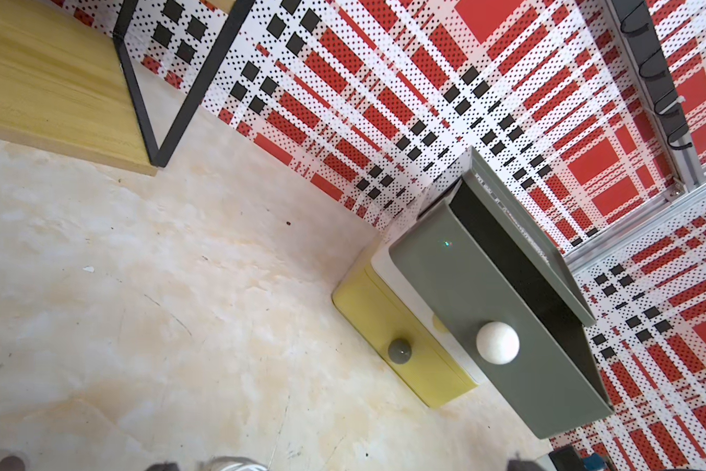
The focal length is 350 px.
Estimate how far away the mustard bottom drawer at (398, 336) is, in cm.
42.9
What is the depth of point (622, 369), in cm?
68.9
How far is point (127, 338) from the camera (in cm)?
25.5
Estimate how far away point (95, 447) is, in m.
0.21
